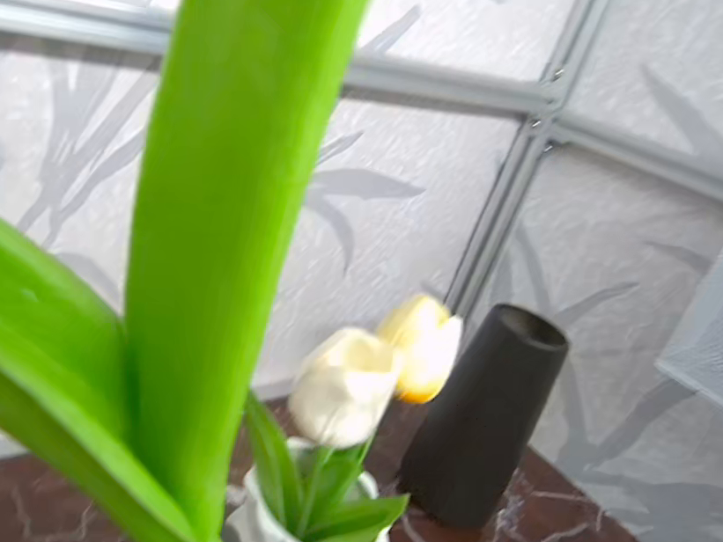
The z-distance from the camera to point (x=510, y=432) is 0.641 m.
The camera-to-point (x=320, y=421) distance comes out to 0.226 m.
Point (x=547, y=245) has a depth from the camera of 0.905 m.
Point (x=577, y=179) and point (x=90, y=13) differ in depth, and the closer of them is point (x=90, y=13).
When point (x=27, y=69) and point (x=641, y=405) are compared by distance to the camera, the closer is point (x=27, y=69).
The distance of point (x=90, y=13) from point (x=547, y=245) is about 0.691 m.
